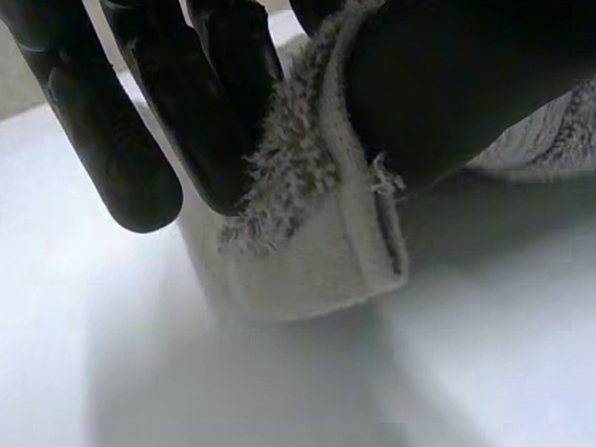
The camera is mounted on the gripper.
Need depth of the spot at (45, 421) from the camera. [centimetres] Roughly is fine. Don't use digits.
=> twenty centimetres
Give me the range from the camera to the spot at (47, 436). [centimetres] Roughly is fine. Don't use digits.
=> nineteen centimetres
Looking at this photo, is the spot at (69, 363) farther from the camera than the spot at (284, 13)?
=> no
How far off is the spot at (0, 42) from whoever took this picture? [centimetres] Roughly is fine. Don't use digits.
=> fifty-seven centimetres
